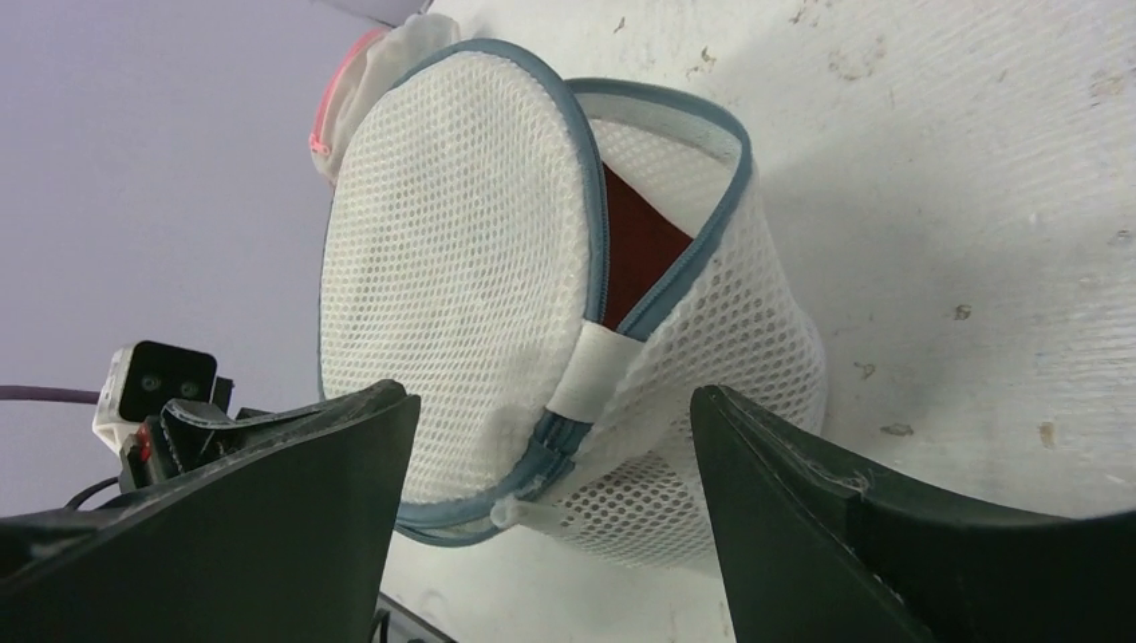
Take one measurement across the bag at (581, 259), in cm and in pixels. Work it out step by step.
Real size ≈ 13.8 cm
Opposite edges: (553, 534), (600, 79)
Size in the image = √((600 - 553)² + (534 - 79)²) = 457 px
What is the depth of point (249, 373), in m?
0.67
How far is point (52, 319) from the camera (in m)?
0.58
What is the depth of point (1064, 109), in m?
0.17
